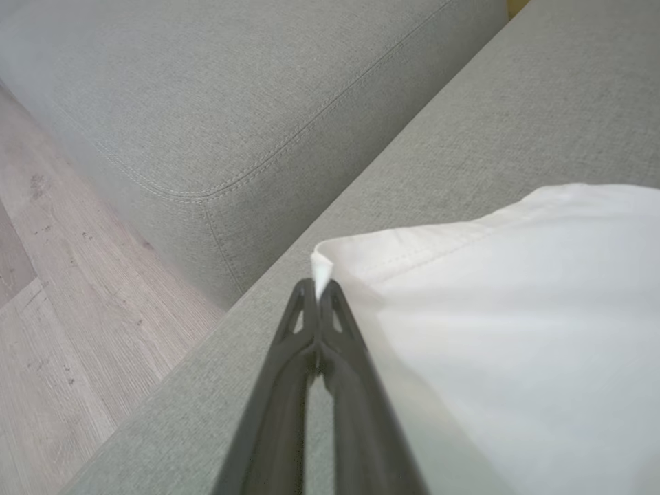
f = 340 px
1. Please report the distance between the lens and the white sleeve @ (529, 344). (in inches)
5.4in or so.
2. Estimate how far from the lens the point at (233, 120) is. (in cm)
Approximately 31.8cm.
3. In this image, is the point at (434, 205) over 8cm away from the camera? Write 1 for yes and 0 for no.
1
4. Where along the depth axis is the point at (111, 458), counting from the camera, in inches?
I'd say 6.4in.
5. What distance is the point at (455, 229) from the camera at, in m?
About 0.168m.
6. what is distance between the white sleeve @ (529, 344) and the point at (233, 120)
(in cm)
Roughly 29.7cm.
